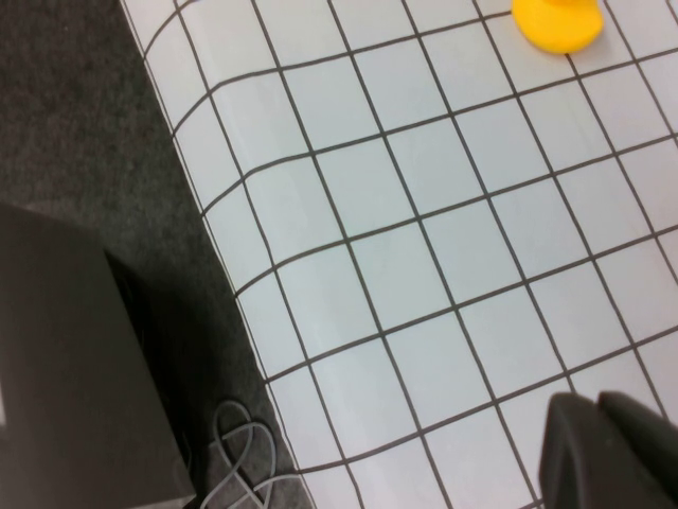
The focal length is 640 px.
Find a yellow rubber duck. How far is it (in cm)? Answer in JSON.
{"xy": [556, 25], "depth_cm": 35.7}
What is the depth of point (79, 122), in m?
0.854
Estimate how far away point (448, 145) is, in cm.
34.7
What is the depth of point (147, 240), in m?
0.823
